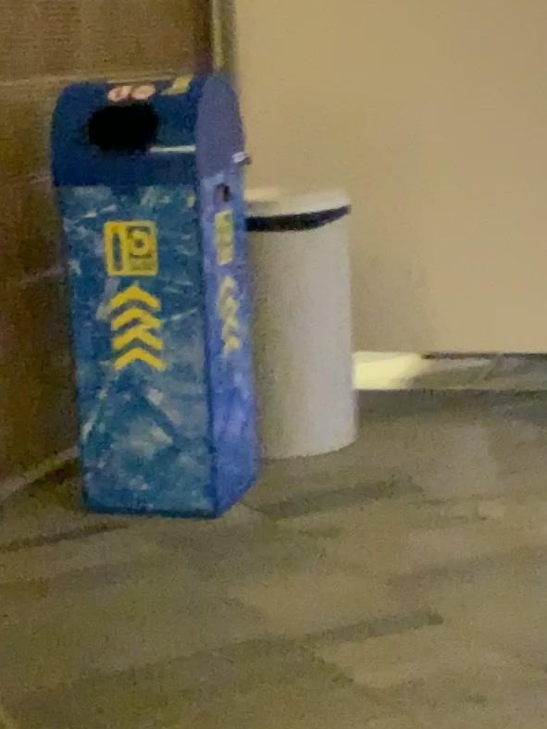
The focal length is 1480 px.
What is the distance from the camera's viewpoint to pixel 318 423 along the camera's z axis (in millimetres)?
4146

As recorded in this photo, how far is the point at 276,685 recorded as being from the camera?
8.64ft

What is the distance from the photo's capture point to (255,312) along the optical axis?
408 cm

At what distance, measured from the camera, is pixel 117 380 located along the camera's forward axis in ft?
12.0

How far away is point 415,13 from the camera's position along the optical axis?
461 centimetres

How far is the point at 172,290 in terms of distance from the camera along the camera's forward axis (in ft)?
11.9

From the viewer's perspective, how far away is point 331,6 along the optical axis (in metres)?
4.69

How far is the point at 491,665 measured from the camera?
268cm

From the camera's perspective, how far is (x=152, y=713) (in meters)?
2.54
